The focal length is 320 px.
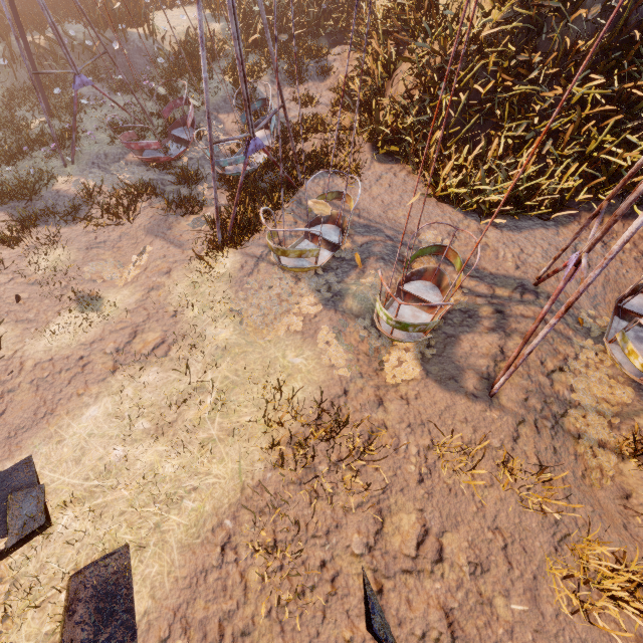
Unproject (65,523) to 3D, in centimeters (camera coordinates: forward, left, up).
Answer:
(410, 326, -258)

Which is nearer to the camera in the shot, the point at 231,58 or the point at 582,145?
the point at 582,145

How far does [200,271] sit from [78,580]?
496cm

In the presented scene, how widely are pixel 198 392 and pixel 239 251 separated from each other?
129 inches

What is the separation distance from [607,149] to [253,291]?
8259 millimetres

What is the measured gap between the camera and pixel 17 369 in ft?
17.6

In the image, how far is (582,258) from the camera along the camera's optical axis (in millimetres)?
4238

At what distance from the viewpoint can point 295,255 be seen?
5.80 m

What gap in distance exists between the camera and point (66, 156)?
30.7ft

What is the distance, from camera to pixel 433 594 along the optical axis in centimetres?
371

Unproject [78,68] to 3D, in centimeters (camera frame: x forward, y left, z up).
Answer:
(831, 627, 653)

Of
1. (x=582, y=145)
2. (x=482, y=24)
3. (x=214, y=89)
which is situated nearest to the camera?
(x=582, y=145)

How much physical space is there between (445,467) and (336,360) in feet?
7.47

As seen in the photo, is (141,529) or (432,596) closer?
(432,596)

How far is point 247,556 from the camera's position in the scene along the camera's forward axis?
154 inches

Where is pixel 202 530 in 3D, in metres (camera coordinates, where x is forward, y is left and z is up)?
(4.06, 1.50, -2.65)

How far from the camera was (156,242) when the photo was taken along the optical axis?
7430 mm

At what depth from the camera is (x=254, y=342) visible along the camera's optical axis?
601cm

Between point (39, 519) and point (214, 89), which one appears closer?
point (39, 519)

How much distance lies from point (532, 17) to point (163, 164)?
9922 mm

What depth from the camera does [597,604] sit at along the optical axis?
350 centimetres

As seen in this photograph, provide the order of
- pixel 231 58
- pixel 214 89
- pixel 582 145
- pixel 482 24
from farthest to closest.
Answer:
pixel 231 58 > pixel 214 89 > pixel 482 24 > pixel 582 145

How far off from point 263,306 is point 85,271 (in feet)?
13.3
